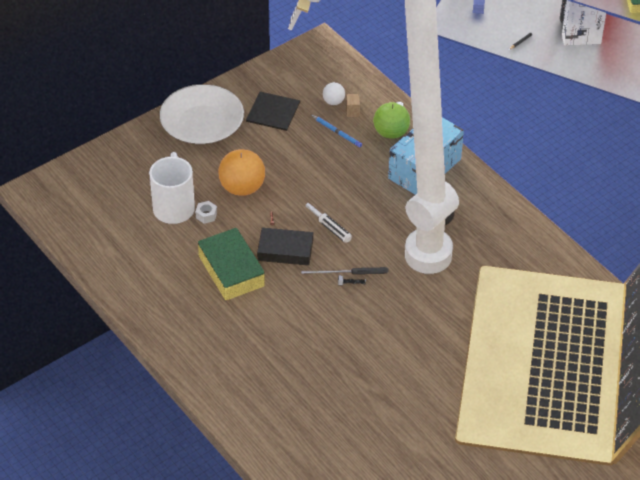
the plate located at (201, 114) distance from viewpoint:
3.17 meters.
the box located at (285, 246)/the surface at (613, 265) closer to camera:
The box located at (285, 246).
more distant of the surface at (171, 180) / the surface at (230, 67):
The surface at (230, 67).
the surface at (98, 331) compared to the mug located at (172, 189), nearer:
The mug located at (172, 189).
the pen located at (337, 131) depth:
3.14 meters.
